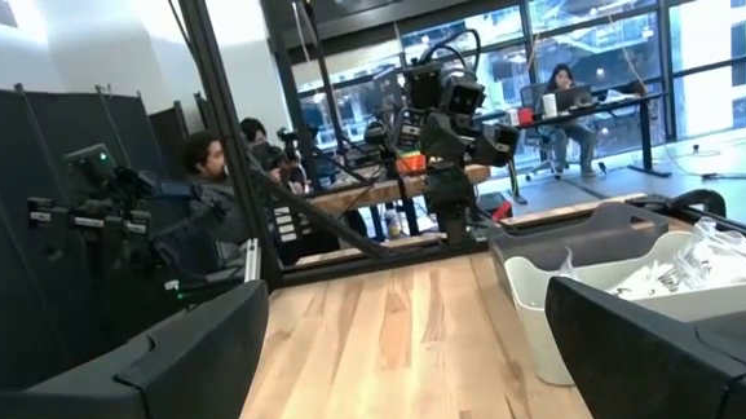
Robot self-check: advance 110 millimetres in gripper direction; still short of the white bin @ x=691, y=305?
yes
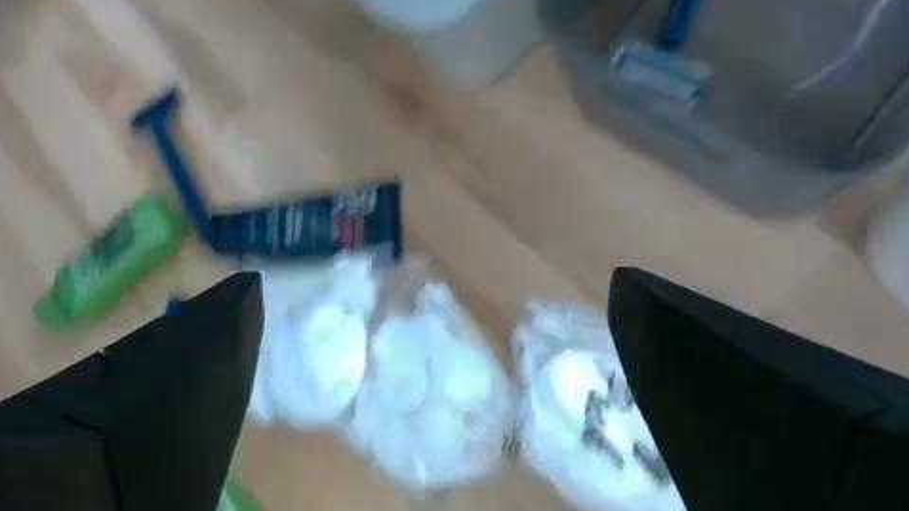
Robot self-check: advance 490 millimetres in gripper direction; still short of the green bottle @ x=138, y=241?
no
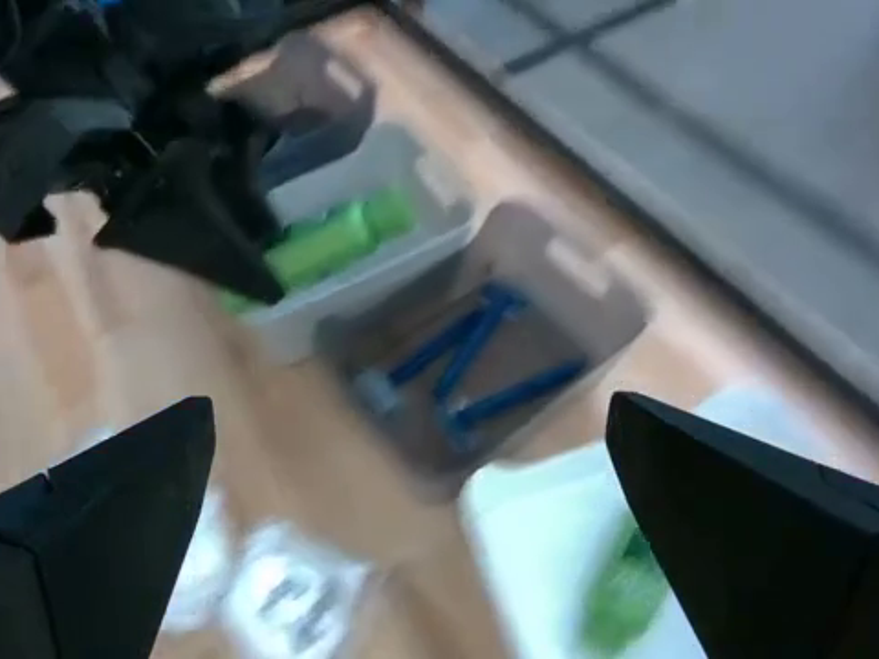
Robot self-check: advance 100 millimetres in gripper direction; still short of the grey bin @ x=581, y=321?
yes
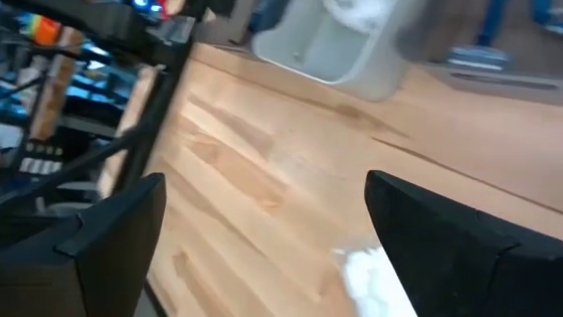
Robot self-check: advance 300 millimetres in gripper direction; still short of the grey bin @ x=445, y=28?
no
